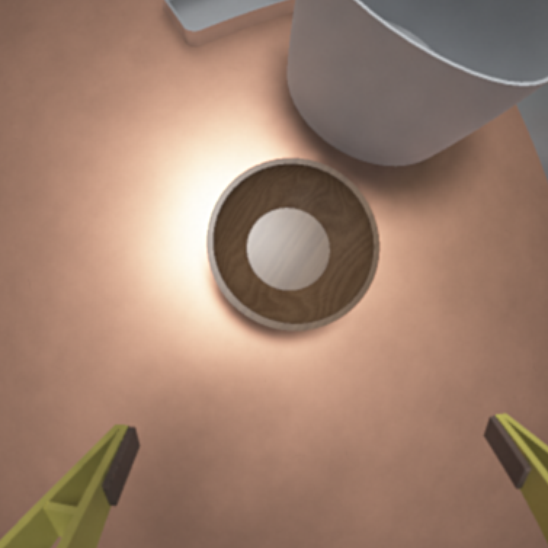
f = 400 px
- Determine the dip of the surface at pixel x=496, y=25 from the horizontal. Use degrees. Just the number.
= 88
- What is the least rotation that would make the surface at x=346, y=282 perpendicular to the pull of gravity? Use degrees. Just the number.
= 51
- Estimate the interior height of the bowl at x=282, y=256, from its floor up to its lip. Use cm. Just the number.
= 3.3
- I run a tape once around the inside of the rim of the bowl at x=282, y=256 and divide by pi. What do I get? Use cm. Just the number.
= 11.7
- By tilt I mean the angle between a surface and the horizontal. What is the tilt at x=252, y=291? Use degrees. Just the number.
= 48
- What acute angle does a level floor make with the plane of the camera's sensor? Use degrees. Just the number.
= 9
